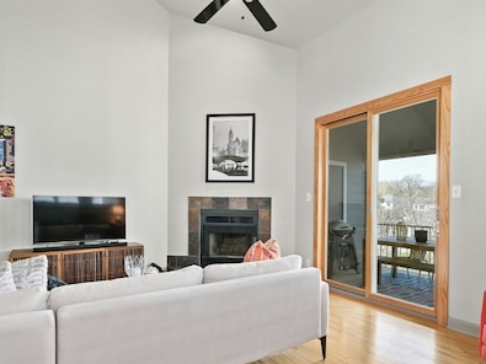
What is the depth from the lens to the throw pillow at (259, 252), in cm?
290.2
